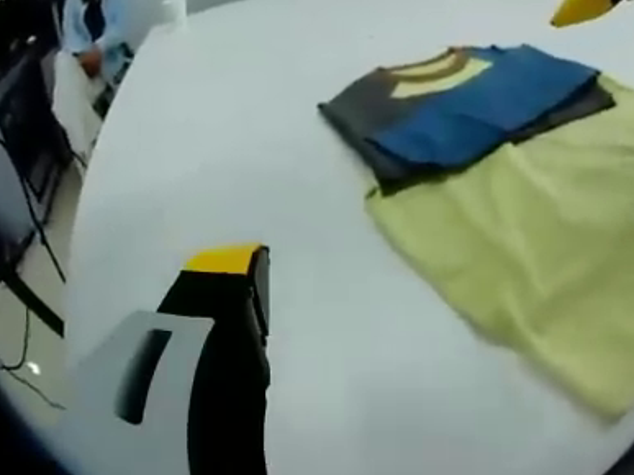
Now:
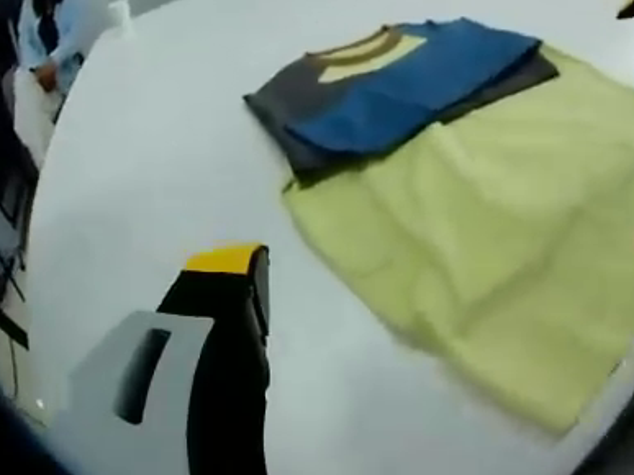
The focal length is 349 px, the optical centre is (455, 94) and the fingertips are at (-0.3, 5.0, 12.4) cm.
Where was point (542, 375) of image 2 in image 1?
[604, 367]
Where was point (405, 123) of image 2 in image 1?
[481, 141]
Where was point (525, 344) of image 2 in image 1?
[590, 340]
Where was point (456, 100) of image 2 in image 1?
[526, 123]
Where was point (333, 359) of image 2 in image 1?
[416, 352]
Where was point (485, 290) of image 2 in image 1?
[555, 292]
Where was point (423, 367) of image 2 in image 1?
[503, 360]
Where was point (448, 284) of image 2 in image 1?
[523, 286]
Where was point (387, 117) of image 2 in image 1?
[463, 134]
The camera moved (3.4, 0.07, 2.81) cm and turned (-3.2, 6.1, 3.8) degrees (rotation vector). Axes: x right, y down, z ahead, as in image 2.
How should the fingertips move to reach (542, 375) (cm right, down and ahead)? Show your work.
Match in image 1: (604, 367)
Lens distortion: too large to triangulate
Estimated depth ≈ 13.1 cm
Right of the camera ≈ 4.4 cm
Down from the camera ≈ 14.3 cm
From the fingertips = (right, down, depth) - fingertips = (4.4, 14.3, 13.1) - (-0.3, 5.0, 12.4) = (4.7, 9.3, 0.7) cm
Between the fingers? no
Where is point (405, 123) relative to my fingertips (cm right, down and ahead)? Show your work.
Match in image 1: (481, 141)
Lens distortion: small
Without the rotation = (481, 141) rotated by (3.2, -6.1, -3.8) degrees = (446, 121)
Shift in x = 446 - 405 = 41 px
Pixels from centre = 446 - 455 = -9 px
Depth = (focal length · move right - pixels from centre · move ahead) / shift = (349 · 3.4 - (-9) · 2.81) / 41 = (1186.6 - (-25.29)) / 41 = 1211.89 / 41 = 29.6 cm
Right of the camera = (x - centre x) · depth / focal length = (405 - 455) · 29.6 / 349 = -4.2 cm
Down from the camera = (y - centre y) · depth / focal length = (123 - 94) · 29.6 / 349 = 2.5 cm
From the fingertips = (right, down, depth) - fingertips = (-4.2, 2.5, 29.6) - (-0.3, 5.0, 12.4) = (-3.9, -2.5, 17.2) cm
Between the fingers? no
